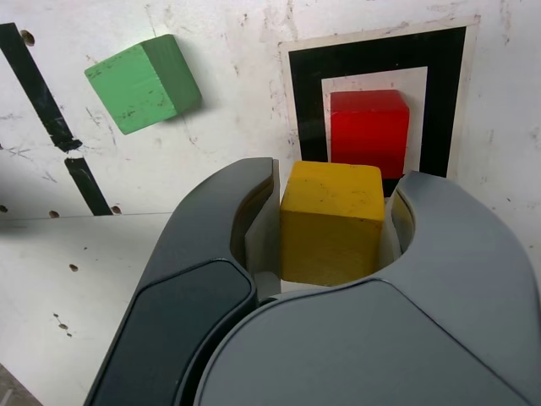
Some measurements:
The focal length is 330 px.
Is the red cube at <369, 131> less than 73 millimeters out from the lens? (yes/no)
No.
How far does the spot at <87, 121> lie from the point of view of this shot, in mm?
About 241 millimeters.
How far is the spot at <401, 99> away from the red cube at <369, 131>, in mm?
About 30 millimeters.
